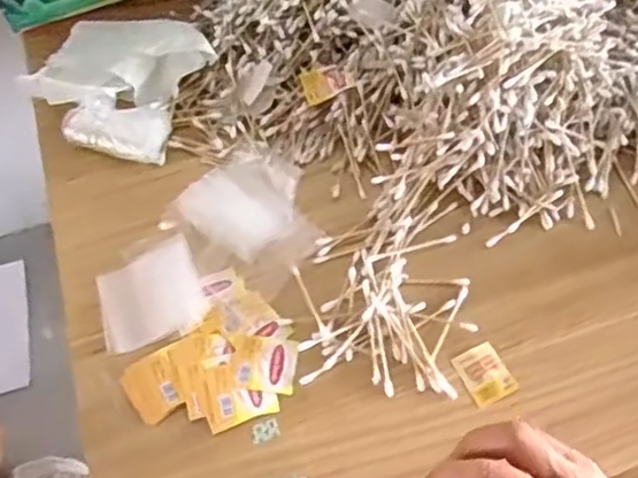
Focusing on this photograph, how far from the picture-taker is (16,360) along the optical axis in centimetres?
118.2

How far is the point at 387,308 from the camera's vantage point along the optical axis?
1.664 feet

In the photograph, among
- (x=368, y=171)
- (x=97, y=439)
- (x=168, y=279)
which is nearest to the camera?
(x=97, y=439)

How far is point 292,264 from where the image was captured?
1.763 feet

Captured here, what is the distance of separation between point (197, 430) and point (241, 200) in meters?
0.186

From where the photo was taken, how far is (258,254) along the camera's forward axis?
543 mm

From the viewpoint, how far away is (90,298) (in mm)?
533

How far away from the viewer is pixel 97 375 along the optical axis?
0.499m

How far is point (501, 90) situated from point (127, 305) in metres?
0.325

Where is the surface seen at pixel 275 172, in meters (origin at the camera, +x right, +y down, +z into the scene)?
(-0.037, -0.055, 0.587)

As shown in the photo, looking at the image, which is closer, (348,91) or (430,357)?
(430,357)

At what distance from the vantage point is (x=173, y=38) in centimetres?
63.2

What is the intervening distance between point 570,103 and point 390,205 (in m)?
0.173

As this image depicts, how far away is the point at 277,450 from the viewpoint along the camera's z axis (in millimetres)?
465

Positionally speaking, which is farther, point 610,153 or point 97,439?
point 610,153

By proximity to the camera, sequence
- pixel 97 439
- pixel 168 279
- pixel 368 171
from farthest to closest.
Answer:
pixel 368 171 → pixel 168 279 → pixel 97 439

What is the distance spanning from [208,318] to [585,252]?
0.976 feet

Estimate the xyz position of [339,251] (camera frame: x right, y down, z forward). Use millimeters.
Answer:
(16, 9, 548)

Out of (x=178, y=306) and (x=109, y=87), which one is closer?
(x=178, y=306)

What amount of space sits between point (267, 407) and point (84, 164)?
0.905 feet

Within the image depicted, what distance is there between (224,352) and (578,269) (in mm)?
279

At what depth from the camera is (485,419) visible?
18.71 inches

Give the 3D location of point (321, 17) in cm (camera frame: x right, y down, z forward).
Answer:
(0.2, -19.9, 62.8)
